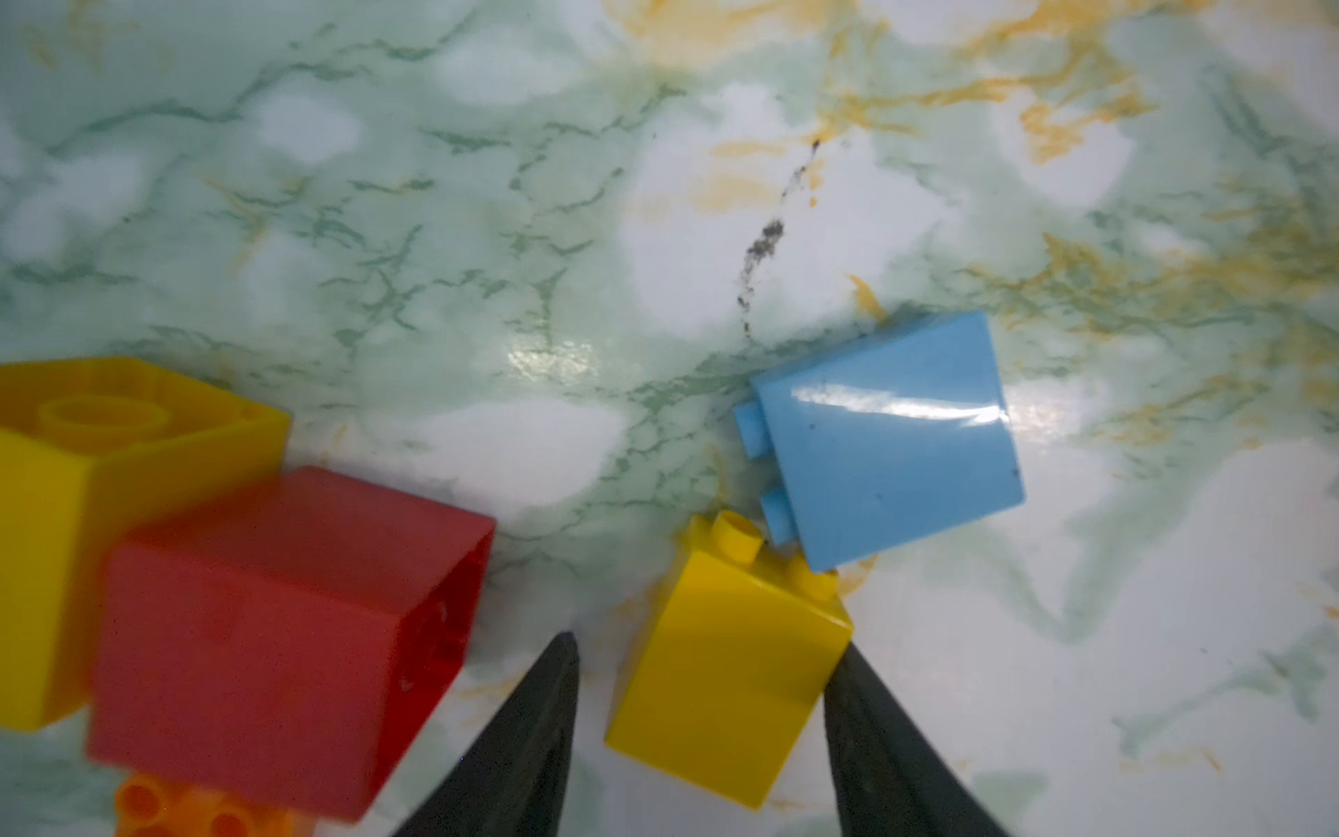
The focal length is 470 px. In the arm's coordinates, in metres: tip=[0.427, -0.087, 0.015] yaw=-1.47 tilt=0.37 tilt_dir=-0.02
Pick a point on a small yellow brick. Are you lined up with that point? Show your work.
Small yellow brick: pixel (723, 674)
Going straight down, the gripper lands at: (691, 658)
Error right in the picture ≈ 0.005 m
Error up in the picture ≈ 0.008 m, ignoring height (the point only appears below the landing spot because of the viewpoint)
Picture right, in the arm's axes = (cos(yaw), sin(yaw)) = (cos(-1.47), sin(-1.47)) = (0.101, -0.995)
Picture up, in the arm's axes = (-sin(yaw), cos(yaw)) = (0.995, 0.101)
Move = error right × picture right + error up × picture up = 0.005 × (0.101, -0.995) + 0.008 × (0.995, 0.101) = (0.008, -0.004) m
New position = tip + move = (0.427, -0.087) + (0.008, -0.004) = (0.435, -0.091) m
Distance to move = √(0.008² + (-0.004)²) = 0.009 m
Lined up (within 0.02 m)? 0.009 < 0.02, so yes
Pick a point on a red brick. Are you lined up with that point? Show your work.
Red brick: pixel (284, 629)
Going straight down, the gripper lands at: (691, 658)
Error right in the picture ≈ -0.059 m
Error up in the picture ≈ 0.022 m
Picture right, in the arm's axes = (cos(yaw), sin(yaw)) = (cos(-1.47), sin(-1.47)) = (0.101, -0.995)
Picture up, in the arm's axes = (-sin(yaw), cos(yaw)) = (0.995, 0.101)
Move = error right × picture right + error up × picture up = -0.059 × (0.101, -0.995) + 0.022 × (0.995, 0.101) = (0.016, 0.061) m
New position = tip + move = (0.427, -0.087) + (0.016, 0.061) = (0.443, -0.026) m
Distance to move = √(0.016² + 0.061²) = 0.063 m
Lined up (within 0.02 m)? 0.063 ≥ 0.02, so no
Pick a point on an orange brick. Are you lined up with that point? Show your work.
Orange brick: pixel (183, 810)
Going straight down, the gripper lands at: (691, 658)
Error right in the picture ≈ -0.096 m
Error up in the picture ≈ -0.021 m
Picture right, in the arm's axes = (cos(yaw), sin(yaw)) = (cos(-1.47), sin(-1.47)) = (0.101, -0.995)
Picture up, in the arm's axes = (-sin(yaw), cos(yaw)) = (0.995, 0.101)
Move = error right × picture right + error up × picture up = -0.096 × (0.101, -0.995) + (-0.021) × (0.995, 0.101) = (-0.031, 0.093) m
New position = tip + move = (0.427, -0.087) + (-0.031, 0.093) = (0.396, 0.006) m
Distance to move = √((-0.031)² + 0.093²) = 0.098 m
Lined up (within 0.02 m)? 0.098 ≥ 0.02, so no
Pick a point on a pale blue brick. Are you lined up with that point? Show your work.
Pale blue brick: pixel (883, 441)
Going straight down, the gripper lands at: (691, 658)
Error right in the picture ≈ 0.031 m
Error up in the picture ≈ 0.044 m
Picture right, in the arm's axes = (cos(yaw), sin(yaw)) = (cos(-1.47), sin(-1.47)) = (0.101, -0.995)
Picture up, in the arm's axes = (-sin(yaw), cos(yaw)) = (0.995, 0.101)
Move = error right × picture right + error up × picture up = 0.031 × (0.101, -0.995) + 0.044 × (0.995, 0.101) = (0.047, -0.026) m
New position = tip + move = (0.427, -0.087) + (0.047, -0.026) = (0.474, -0.113) m
Distance to move = √(0.047² + (-0.026)²) = 0.054 m
Lined up (within 0.02 m)? 0.054 ≥ 0.02, so no
